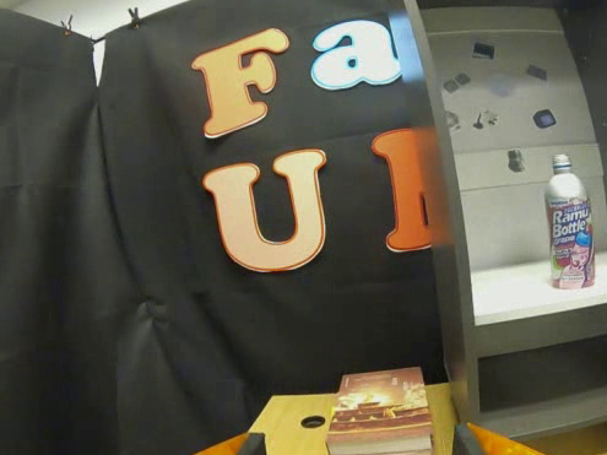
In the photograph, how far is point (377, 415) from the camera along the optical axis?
58.1 cm

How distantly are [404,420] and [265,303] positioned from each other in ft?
1.791

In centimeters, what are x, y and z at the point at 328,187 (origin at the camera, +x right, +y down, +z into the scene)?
(5.9, -11.3, 95.9)

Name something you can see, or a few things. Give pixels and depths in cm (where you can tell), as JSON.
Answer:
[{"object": "cabinet", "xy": [538, 182]}, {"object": "bottle", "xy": [572, 223], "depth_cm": 42.1}, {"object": "white shelf", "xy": [547, 297], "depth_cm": 42.5}]

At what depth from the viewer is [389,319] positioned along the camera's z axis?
0.925 metres

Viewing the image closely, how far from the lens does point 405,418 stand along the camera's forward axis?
54.7 cm

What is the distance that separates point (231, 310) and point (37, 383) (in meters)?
0.562

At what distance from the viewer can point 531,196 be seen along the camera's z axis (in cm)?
65.8

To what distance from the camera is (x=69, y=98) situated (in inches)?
37.20

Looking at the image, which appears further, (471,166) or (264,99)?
(264,99)

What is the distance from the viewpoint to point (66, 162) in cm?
90.8

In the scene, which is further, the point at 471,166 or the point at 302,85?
the point at 302,85

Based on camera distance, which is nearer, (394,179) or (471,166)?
(471,166)

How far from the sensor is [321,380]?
3.197 feet

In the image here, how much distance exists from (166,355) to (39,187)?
62.2 cm

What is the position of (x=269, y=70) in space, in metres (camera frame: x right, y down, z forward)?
(-0.104, -0.489, 0.999)

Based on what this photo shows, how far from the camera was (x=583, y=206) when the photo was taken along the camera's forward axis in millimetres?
414

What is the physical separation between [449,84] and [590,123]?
312mm
